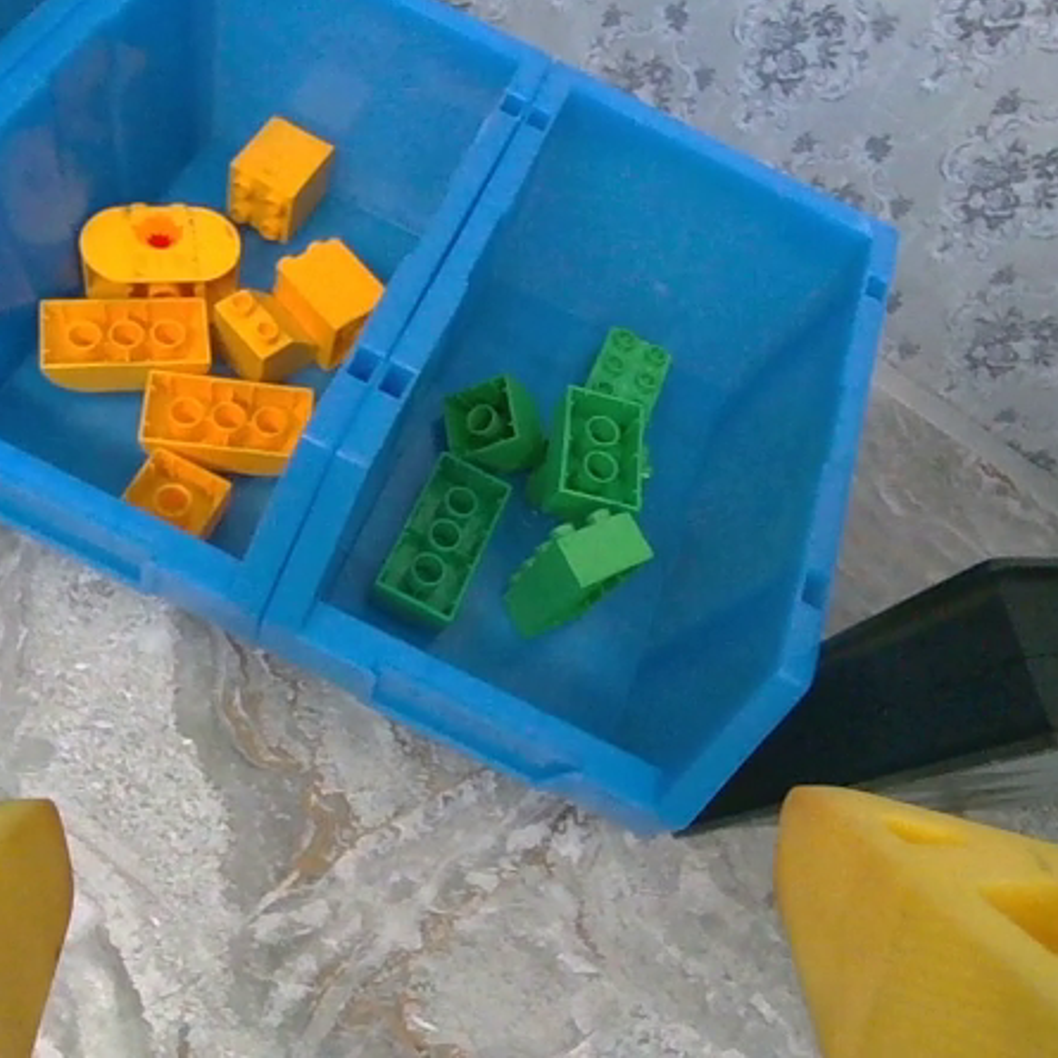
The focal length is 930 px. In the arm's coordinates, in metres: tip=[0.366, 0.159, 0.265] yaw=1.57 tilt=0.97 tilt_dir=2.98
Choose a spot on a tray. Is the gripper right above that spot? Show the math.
Tray: pixel (457, 714)
Where the gripper would land: (250, 959)
Gap right in the image ≈ 0.058 m
Gap up in the image ≈ 0.070 m
Image right, in the arm's axes = (cos(yaw), sin(yaw)) = (cos(1.57), sin(1.57)) = (0.001, 1.000)
Image up, in the arm's axes = (-sin(yaw), cos(yaw)) = (-1.000, 0.001)
Move = gap right × image right + gap up × image up = 0.058 × (0.001, 1.000) + 0.070 × (-1.000, 0.001) = (-0.070, 0.058) m
New position = tip + move = (0.366, 0.159) + (-0.070, 0.058) = (0.296, 0.217) m
Length of the move = √((-0.070)² + 0.058²) = 0.091 m
Lined up (within 0.02 m)? 0.091 ≥ 0.02, so no
